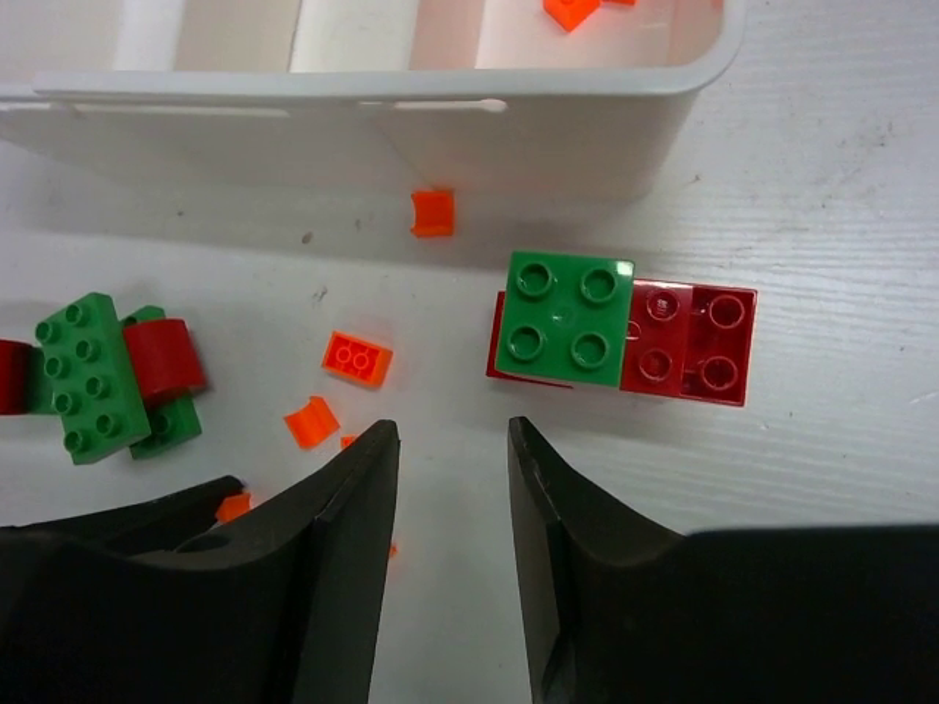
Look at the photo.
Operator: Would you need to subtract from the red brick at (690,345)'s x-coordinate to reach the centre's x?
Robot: yes
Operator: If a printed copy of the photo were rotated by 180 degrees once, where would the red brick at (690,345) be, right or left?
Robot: left
